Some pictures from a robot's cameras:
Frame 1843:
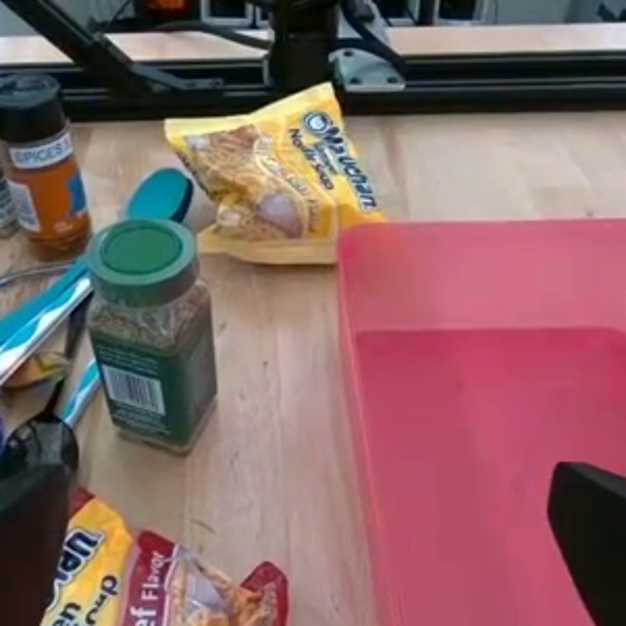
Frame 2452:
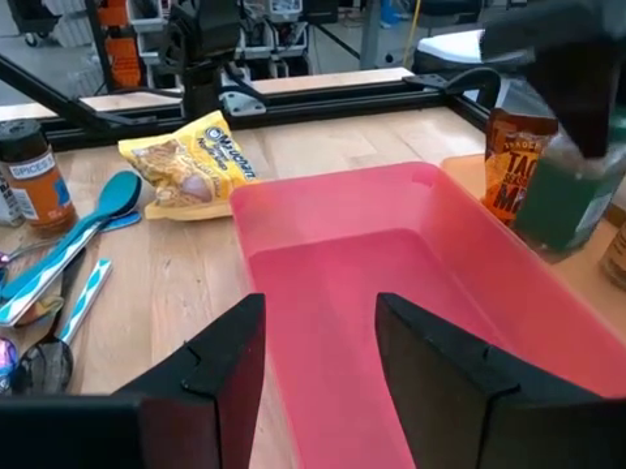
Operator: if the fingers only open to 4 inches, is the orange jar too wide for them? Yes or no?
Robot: No
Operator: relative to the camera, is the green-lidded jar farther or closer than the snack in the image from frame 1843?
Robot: Closer
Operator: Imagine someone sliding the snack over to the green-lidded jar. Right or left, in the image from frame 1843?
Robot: Left
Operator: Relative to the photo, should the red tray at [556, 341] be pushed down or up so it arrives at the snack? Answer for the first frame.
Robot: Up
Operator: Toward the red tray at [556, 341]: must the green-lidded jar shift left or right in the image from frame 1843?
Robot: Right
